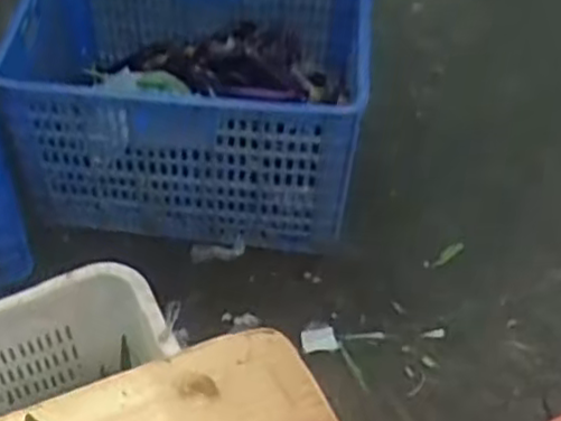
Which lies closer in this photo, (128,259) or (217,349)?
(217,349)

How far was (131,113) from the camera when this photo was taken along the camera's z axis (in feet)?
4.10

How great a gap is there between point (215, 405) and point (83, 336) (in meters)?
0.71

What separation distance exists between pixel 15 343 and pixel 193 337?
358mm

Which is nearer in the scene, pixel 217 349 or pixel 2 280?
pixel 217 349

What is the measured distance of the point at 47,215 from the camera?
1474mm

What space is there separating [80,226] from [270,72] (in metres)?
0.52

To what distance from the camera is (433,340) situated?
1.35 metres

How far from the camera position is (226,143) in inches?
51.07

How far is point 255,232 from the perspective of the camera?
1.44m

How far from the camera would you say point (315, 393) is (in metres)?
0.45

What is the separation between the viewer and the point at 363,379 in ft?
4.30

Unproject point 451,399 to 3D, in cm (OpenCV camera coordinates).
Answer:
(26.8, 29.9, 128.8)

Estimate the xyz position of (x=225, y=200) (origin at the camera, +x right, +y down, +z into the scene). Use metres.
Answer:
(-0.098, -0.017, 1.386)

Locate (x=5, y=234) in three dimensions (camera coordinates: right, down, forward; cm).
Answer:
(-47.4, 4.2, 129.7)

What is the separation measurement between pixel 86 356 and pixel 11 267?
321 mm

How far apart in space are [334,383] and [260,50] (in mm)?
773

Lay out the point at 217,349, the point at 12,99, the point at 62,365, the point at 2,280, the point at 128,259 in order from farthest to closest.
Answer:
the point at 128,259 > the point at 2,280 > the point at 12,99 > the point at 62,365 > the point at 217,349

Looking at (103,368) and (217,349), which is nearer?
(217,349)

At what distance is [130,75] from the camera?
1.52m

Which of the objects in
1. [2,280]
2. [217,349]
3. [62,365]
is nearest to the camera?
[217,349]

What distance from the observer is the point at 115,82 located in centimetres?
157.0

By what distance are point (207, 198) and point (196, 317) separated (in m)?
0.21
